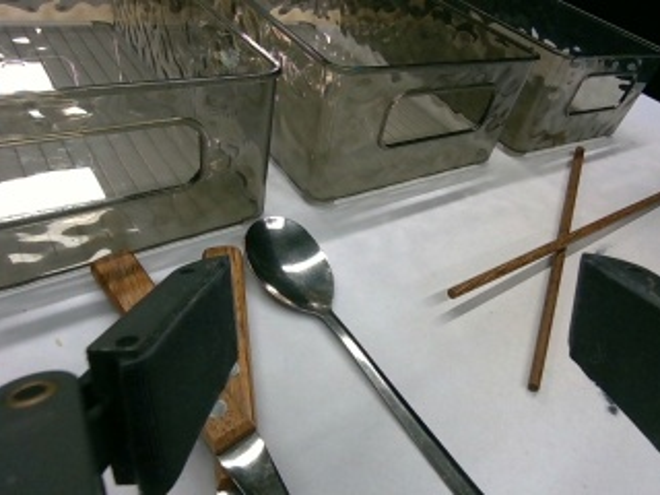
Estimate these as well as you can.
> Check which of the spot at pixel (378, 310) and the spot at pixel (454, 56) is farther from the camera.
the spot at pixel (454, 56)
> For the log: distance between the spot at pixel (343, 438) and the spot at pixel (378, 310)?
6.0 centimeters
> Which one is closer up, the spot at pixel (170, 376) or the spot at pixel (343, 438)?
the spot at pixel (170, 376)
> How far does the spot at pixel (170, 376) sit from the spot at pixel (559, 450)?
15.6 centimeters
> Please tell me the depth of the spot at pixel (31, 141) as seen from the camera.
14.4 centimeters
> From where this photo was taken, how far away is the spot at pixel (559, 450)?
16.0 centimeters
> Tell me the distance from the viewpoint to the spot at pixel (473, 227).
25.3 centimeters
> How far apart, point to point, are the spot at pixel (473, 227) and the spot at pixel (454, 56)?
14.5 centimeters
